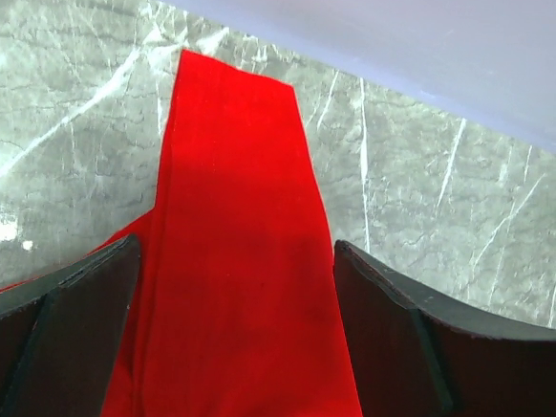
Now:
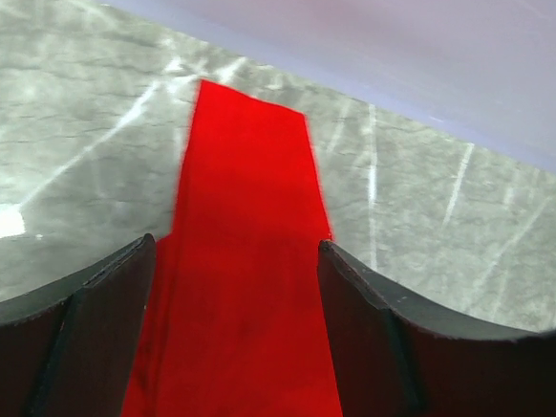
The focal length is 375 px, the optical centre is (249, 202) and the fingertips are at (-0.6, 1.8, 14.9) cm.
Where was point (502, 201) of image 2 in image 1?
[497, 178]
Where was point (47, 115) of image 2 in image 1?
[20, 84]
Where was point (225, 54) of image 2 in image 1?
[208, 25]
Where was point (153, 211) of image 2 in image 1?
[136, 186]
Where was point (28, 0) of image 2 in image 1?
out of view
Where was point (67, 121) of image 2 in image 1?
[42, 92]
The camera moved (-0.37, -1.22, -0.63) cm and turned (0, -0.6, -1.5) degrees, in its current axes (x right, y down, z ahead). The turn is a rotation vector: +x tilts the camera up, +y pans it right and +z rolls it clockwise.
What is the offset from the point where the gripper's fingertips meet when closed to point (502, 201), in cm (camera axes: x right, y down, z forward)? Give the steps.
In image 1: (497, 178)
Lens distortion: small
Without the rotation = (497, 178) rotated by (0, 0.6, 1.5) degrees = (503, 184)
Parallax in y = 184 − 201 = -17 px
Pixels from centre = 184 − 202 = -18 px
Depth = (focal length × move down − pixels from centre × move ahead) / parallax = (375 × (-1.22) − (-18) × (-0.63)) / (-17) = (-457.5 − 11.34) / (-17) = -468.84 / (-17) = 27.6 cm
Right of the camera ≈ 18.9 cm
Down from the camera ≈ -0.1 cm
Offset = (right, down, depth) − fingertips = (18.9, -0.1, 27.6) − (-0.6, 1.8, 14.9) = (19.5, -1.9, 12.7) cm
If I closed now, would that point be between the fingertips? no
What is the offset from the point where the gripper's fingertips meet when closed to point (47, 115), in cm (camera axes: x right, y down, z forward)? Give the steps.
In image 1: (20, 84)
Lens distortion: small
Without the rotation = (20, 84) rotated by (0, 0.6, 1.5) degrees = (28, 79)
Parallax in y = 79 − 115 = -36 px
Pixels from centre = 79 − 202 = -123 px
Depth = (focal length × move down − pixels from centre × move ahead) / parallax = (375 × (-1.22) − (-123) × (-0.63)) / (-36) = (-457.5 − 77.49) / (-36) = -534.99 / (-36) = 14.9 cm
Right of the camera = (x − centre x) × depth / focal length = (47 − 249) × 14.9 / 375 = -8.0 cm
Down from the camera = (y − centre y) × depth / focal length = (115 − 202) × 14.9 / 375 = -3.5 cm
Offset = (right, down, depth) − fingertips = (-8.0, -3.5, 14.9) − (-0.6, 1.8, 14.9) = (-7.4, -5.3, 0.0) cm
If I closed now, would that point be between the fingertips? no
